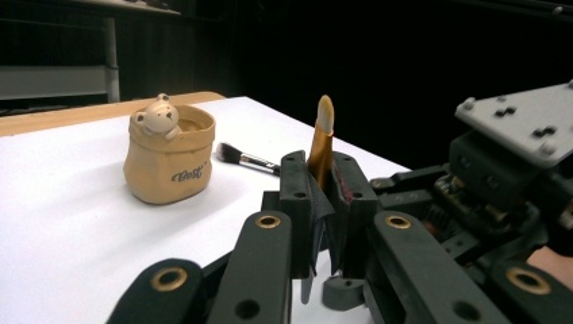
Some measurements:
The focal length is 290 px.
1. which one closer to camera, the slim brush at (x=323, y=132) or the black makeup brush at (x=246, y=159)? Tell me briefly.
The closer one is the slim brush.
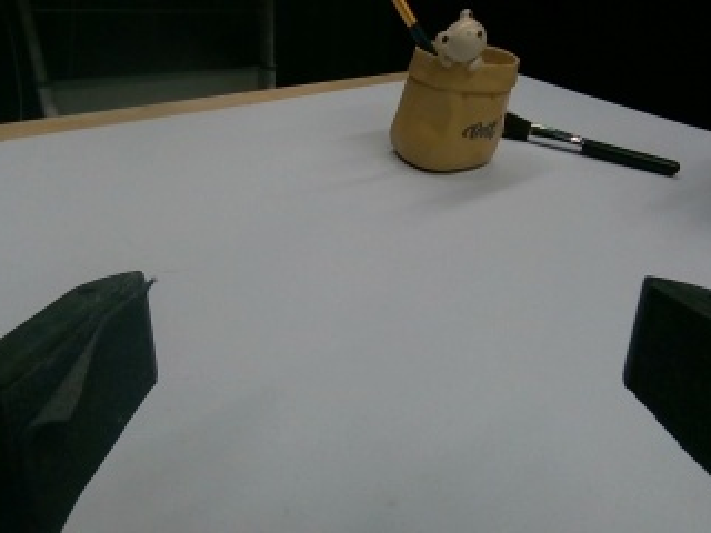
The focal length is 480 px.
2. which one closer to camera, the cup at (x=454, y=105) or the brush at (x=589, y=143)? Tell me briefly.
The closer one is the cup.
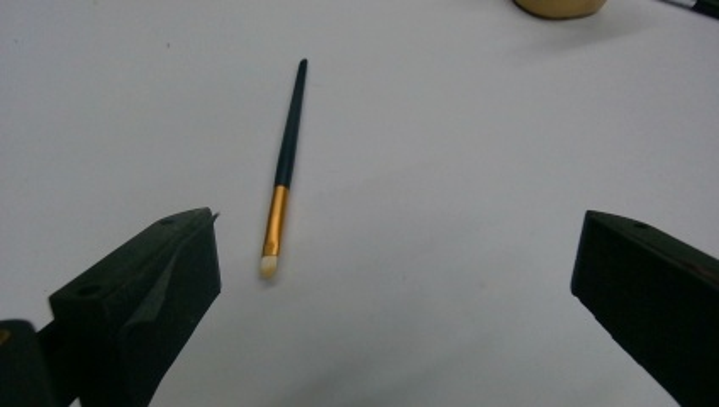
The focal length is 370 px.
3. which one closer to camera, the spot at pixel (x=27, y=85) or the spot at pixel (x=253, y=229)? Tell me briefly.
The closer one is the spot at pixel (x=253, y=229).
